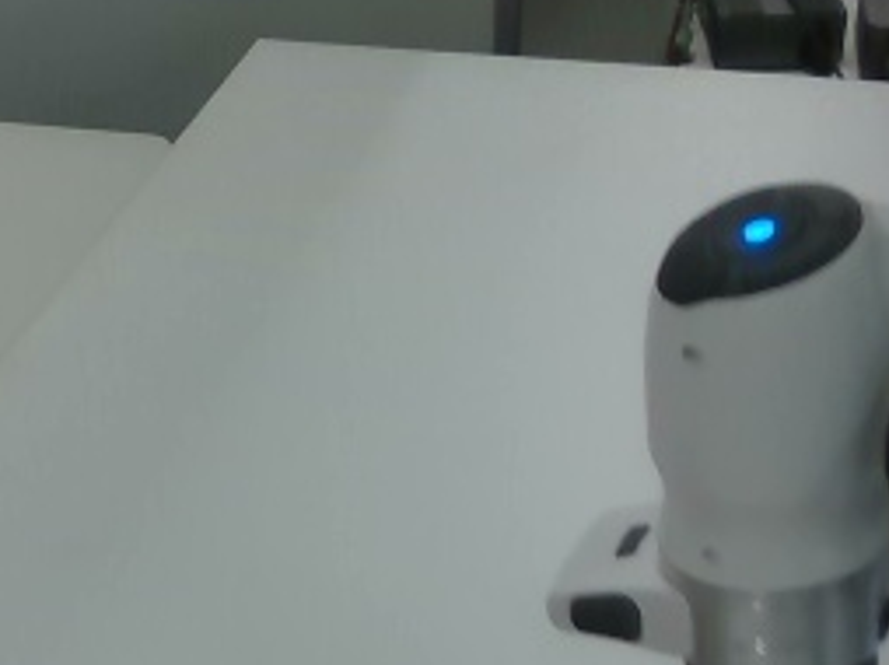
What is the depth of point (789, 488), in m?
0.77
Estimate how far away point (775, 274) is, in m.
0.74
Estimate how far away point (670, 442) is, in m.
0.79
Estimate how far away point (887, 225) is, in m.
0.75
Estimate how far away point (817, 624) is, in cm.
80.8
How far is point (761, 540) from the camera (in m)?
0.79
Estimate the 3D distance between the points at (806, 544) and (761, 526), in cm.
1.9
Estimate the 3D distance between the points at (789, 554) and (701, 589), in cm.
3.9
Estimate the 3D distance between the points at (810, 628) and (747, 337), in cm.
12.9
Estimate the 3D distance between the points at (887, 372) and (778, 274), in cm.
6.5
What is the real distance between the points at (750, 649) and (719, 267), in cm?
15.6
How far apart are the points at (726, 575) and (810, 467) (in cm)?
5.9
